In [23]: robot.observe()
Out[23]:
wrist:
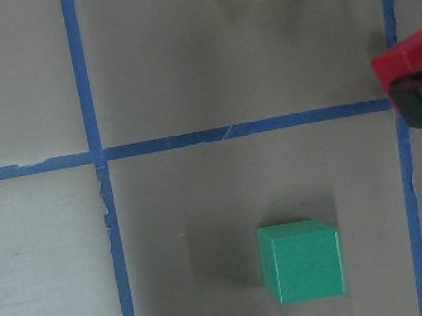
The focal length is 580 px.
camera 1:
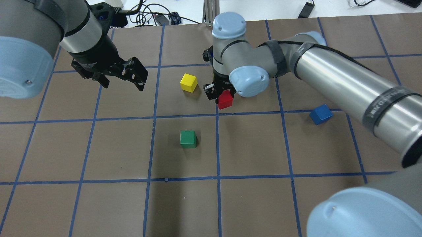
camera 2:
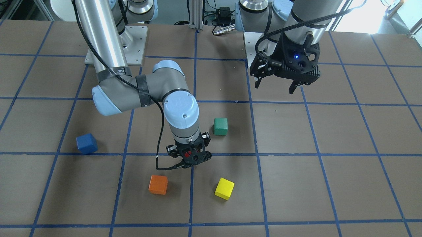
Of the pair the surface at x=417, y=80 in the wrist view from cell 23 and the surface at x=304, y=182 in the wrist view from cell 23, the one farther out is the surface at x=304, y=182 in the wrist view from cell 23.
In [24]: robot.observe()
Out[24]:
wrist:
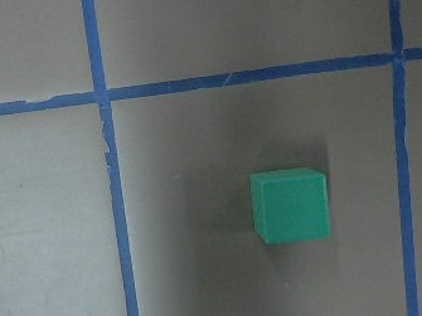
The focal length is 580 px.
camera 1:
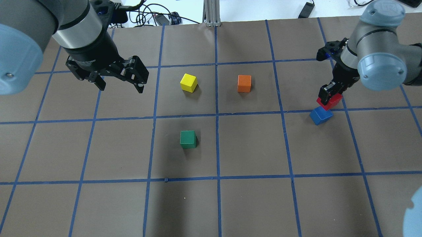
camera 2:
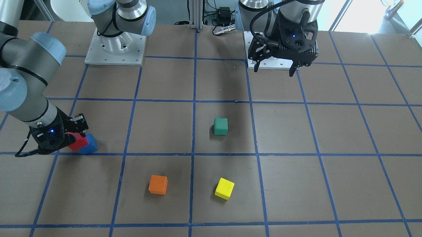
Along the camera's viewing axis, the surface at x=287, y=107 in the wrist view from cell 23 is 471 mm out.
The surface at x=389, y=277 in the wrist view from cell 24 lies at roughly 517 mm from the camera.
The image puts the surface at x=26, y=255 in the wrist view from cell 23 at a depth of 445 mm.
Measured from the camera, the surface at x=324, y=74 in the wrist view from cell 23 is 474 mm away.
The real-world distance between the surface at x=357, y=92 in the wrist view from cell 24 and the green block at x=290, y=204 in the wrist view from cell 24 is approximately 117 mm.
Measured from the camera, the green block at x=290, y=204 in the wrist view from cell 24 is 448 mm away.
